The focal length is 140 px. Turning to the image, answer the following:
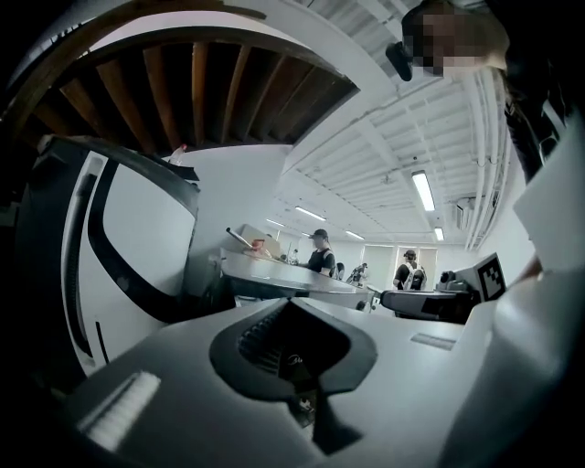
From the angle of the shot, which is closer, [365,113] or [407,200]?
[365,113]

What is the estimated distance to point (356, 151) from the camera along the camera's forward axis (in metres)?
1.895

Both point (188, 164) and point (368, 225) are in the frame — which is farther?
point (368, 225)

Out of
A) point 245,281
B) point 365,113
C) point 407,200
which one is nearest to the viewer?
point 245,281

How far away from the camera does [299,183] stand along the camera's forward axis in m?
3.261

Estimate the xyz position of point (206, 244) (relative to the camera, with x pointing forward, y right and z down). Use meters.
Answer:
(1.492, -0.981, 0.136)

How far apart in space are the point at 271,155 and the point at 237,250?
1433 millimetres

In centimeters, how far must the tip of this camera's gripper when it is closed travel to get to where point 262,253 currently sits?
108.3

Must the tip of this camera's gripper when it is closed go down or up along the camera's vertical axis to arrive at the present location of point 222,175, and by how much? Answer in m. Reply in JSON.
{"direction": "up", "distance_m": 0.766}

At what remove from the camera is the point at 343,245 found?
6278mm

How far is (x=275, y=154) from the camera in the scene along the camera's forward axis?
189.5 centimetres

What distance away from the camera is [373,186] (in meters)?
2.625

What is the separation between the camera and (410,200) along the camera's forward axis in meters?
2.541

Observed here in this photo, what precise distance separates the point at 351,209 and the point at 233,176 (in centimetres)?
345.2

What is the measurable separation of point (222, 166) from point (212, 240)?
3.008 feet

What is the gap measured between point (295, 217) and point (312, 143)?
354.3cm

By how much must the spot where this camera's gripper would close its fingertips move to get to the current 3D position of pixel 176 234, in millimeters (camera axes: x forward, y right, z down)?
(249, -355, -49)

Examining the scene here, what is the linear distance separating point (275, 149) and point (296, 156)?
1.225 feet

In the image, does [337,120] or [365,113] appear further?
[337,120]

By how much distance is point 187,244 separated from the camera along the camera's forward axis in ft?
1.488

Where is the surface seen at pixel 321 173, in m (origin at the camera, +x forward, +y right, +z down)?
(2.749, 0.681, -1.269)

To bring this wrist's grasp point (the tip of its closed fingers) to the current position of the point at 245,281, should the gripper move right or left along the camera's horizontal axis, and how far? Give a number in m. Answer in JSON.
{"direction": "left", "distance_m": 0.095}

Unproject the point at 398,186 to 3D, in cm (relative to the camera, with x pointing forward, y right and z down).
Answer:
(231.6, 222.3, -94.3)

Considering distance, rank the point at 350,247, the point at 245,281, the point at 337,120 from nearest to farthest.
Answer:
the point at 245,281, the point at 337,120, the point at 350,247

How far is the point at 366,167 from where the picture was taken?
7.121ft

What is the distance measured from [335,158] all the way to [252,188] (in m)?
1.558

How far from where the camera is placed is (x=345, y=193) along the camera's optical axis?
3.269m
